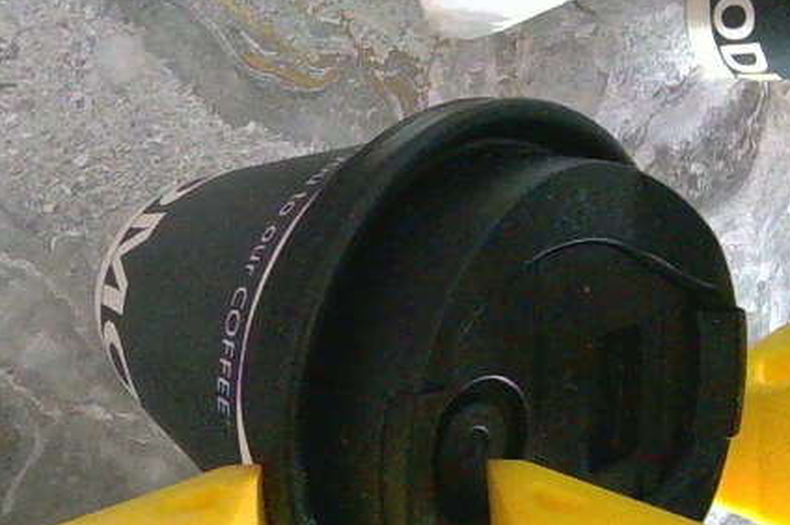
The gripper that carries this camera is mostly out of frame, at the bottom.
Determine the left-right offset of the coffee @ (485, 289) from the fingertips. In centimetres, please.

right: 1.4

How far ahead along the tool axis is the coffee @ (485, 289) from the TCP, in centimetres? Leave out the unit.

1.3

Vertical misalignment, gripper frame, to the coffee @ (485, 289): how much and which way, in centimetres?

up: 2.5

